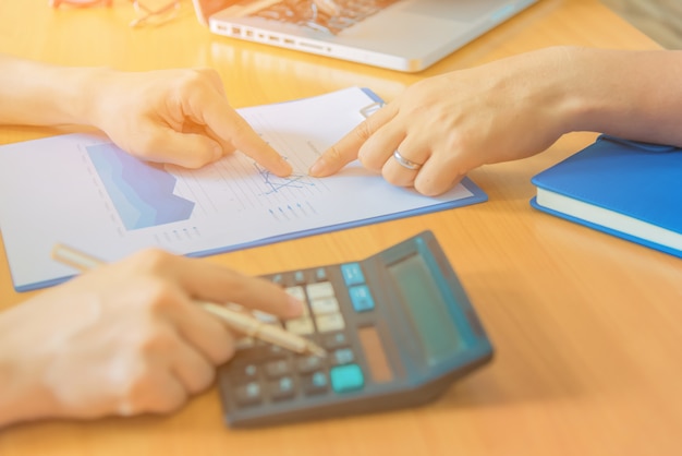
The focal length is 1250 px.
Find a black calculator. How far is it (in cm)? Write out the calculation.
Pixel: (362, 338)
Opposite edges: (222, 399), (466, 297)
Apparent size = √((466 - 222)² + (399 - 297)²) = 264 px
True size ≈ 14.2 cm
Distance from the camera = focal length · true size / apparent size = 1250 · 14.2 / 264 = 67.2 cm
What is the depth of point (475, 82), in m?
0.873
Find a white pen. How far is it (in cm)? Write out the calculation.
Pixel: (211, 308)
Opposite edges: (52, 249), (325, 354)
Apparent size = √((325 - 52)² + (354 - 249)²) = 292 px
True size ≈ 15.6 cm
Distance from the camera = focal length · true size / apparent size = 1250 · 15.6 / 292 = 66.8 cm
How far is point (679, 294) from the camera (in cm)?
74.3
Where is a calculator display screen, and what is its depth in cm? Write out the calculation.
Pixel: (426, 309)
Opposite edges: (404, 258), (447, 358)
Apparent size = √((447 - 404)² + (358 - 258)²) = 109 px
True size ≈ 6.0 cm
Distance from the camera = focal length · true size / apparent size = 1250 · 6.0 / 109 = 68.8 cm
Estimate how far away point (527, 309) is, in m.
0.730
